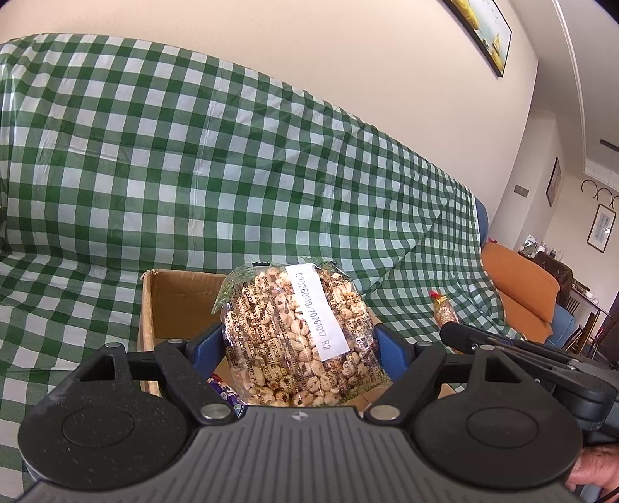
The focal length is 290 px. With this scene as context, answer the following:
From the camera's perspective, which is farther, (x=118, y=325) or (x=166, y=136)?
(x=166, y=136)

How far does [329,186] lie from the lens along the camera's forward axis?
0.676m

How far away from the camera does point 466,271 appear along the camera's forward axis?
42.68 inches

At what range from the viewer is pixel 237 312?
12.6 centimetres

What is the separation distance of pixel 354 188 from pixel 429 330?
0.431 m

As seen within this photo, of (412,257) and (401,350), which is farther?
(412,257)

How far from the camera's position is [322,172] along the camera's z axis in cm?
65.8

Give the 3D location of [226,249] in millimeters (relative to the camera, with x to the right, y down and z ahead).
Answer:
(-148, -17, 555)

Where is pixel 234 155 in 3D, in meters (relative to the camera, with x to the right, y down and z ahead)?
(-0.133, -0.204, 0.535)

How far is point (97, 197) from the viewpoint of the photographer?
37.9 centimetres

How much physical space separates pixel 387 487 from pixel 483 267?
4.397ft

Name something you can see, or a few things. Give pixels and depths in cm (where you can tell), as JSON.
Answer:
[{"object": "purple wrapper", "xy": [224, 391]}, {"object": "orange cushion", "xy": [518, 286], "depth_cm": 100.5}, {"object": "open cardboard box", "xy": [166, 305], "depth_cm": 31.3}]

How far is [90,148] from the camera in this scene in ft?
1.188

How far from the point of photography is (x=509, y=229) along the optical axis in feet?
8.195

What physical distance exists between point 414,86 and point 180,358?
1.135 metres

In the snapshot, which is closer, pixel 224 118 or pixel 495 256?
pixel 224 118

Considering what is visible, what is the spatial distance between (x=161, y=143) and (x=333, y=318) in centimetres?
48.4

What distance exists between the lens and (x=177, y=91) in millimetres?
439
